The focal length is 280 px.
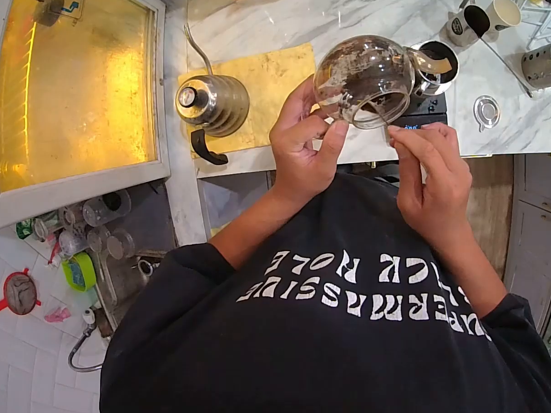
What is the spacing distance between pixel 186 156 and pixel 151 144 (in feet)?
0.303

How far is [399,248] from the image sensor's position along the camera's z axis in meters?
0.276

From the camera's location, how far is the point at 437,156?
0.210 meters

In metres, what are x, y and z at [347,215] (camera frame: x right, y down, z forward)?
(0.087, 0.012, 0.330)

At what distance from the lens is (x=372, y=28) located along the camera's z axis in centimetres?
47.6

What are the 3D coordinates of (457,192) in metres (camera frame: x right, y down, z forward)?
(0.158, -0.011, 0.208)

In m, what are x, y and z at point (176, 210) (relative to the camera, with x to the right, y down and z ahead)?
(-0.245, 0.011, 0.661)

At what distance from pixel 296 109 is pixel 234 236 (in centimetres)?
18.6

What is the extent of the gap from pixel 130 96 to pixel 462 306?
627 millimetres

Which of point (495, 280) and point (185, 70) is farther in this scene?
point (185, 70)

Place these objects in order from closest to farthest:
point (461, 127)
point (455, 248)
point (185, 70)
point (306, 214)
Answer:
point (455, 248) < point (306, 214) < point (461, 127) < point (185, 70)

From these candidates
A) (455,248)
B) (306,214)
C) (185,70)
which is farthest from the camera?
(185,70)

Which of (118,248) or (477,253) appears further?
(118,248)

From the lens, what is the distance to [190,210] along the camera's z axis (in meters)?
0.647

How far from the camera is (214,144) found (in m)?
0.598

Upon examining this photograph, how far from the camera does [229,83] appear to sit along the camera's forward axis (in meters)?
0.510

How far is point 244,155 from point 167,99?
0.242m

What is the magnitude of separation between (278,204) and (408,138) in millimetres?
182

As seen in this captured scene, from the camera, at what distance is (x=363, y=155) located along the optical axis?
1.818 feet

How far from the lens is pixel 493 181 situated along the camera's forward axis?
1205 millimetres

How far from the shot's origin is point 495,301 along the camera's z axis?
273mm

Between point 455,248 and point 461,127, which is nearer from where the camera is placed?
point 455,248

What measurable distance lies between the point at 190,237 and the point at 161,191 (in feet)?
0.439
